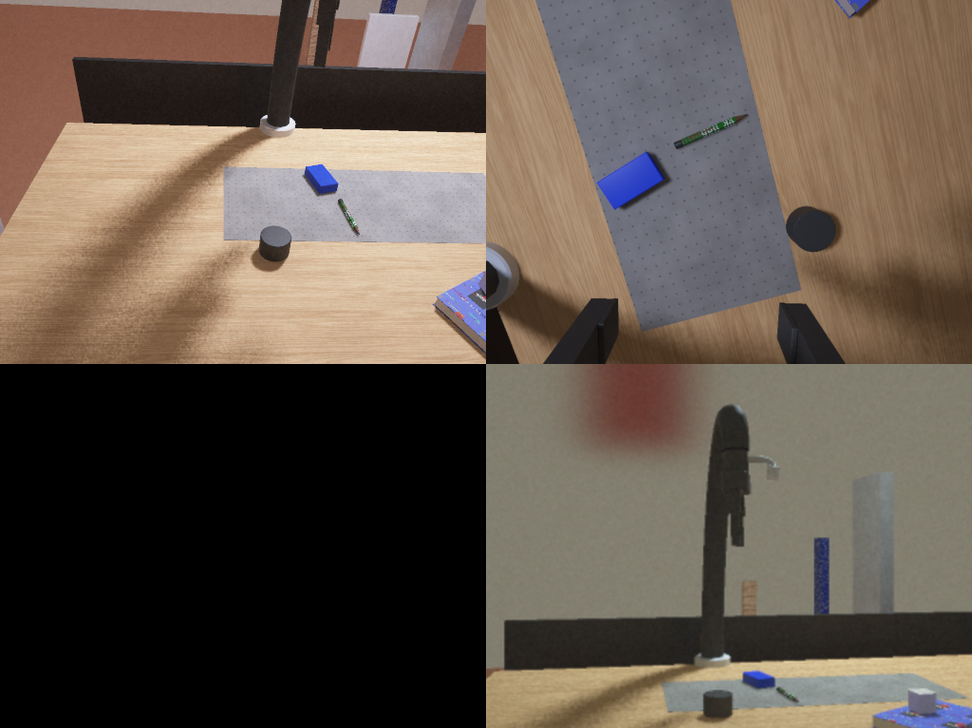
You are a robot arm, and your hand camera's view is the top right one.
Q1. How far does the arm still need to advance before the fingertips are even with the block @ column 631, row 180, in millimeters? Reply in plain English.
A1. The forward offset of the block @ column 631, row 180 from the gripper's fingertips along the gripper's pointing direction is 278 mm.

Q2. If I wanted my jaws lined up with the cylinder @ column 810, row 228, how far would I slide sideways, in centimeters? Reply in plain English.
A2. Relative to the jaws, the side-to-side position of the cylinder @ column 810, row 228 is 13.5 cm to the right.

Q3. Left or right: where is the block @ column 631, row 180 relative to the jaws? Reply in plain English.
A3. The block @ column 631, row 180 lies to the gripper's left.

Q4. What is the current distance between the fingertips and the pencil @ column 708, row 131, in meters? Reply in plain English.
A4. The straight-line distance between the gripper tips and the pencil @ column 708, row 131 is 0.306 m.

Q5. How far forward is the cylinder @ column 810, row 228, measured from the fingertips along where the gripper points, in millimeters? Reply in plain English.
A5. Along the tool axis, the cylinder @ column 810, row 228 sits beyond the tool tip by 262 mm.

